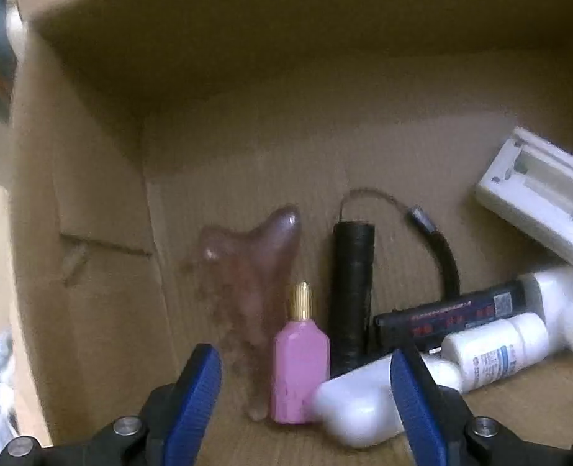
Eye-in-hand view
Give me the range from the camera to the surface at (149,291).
7.1 inches
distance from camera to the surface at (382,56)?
7.6 inches
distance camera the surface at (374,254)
7.2 inches
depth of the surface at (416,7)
5.9 inches
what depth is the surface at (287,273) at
7.3 inches
